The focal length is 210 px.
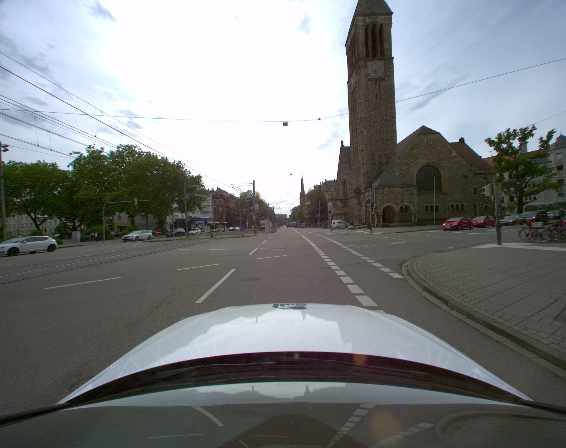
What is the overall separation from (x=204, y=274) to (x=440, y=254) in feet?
29.1

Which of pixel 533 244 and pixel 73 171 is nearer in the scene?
pixel 533 244

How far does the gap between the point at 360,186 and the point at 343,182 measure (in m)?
14.0

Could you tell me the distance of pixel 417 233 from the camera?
22020 mm

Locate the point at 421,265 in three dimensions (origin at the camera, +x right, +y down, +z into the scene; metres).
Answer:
(4.08, 1.26, 6.43)

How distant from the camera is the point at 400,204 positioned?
35.7m

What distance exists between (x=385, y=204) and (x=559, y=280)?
3374 cm

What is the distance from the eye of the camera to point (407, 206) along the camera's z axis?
36.6m

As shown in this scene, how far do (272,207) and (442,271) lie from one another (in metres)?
66.7

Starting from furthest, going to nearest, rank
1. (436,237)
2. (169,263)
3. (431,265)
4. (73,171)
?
1. (73,171)
2. (436,237)
3. (169,263)
4. (431,265)

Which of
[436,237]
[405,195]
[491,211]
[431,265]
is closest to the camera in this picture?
[431,265]

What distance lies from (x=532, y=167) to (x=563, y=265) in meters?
71.9

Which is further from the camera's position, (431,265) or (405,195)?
(405,195)

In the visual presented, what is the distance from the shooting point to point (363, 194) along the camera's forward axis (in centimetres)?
4163

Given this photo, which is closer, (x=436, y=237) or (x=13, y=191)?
(x=436, y=237)

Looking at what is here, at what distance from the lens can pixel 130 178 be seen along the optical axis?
47240 mm

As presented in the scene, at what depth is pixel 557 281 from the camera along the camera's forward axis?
4.17 metres

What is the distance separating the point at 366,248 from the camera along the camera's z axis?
37.2ft

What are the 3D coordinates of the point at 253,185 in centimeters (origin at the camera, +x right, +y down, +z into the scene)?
(-466, -516, 2983)

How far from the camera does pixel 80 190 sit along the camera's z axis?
48637 mm

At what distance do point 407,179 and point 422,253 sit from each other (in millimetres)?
32201

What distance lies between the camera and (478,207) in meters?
44.1

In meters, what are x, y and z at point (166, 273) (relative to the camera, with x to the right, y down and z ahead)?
(-3.77, 1.58, 6.64)
